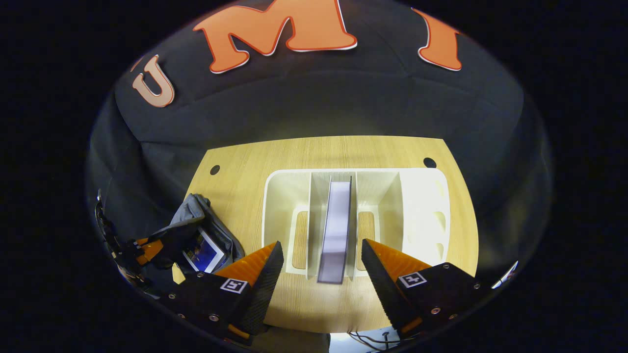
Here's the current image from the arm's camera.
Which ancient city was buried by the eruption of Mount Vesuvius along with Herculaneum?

Pompeii

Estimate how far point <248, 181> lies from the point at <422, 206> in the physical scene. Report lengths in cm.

52.2 centimetres

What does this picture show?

A wide-angle view from above a gripper shows a light wooden table with a white compartmented container on it, a dark bag-like item to the left, and a black backdrop with big orange letters behind.

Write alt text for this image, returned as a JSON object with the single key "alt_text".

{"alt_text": "Fisheye view of a gripper with black and orange fingers above a wooden table holding a white divided container, with orange letters on a dark backdrop."}

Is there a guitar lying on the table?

No, there is no guitar on the table.

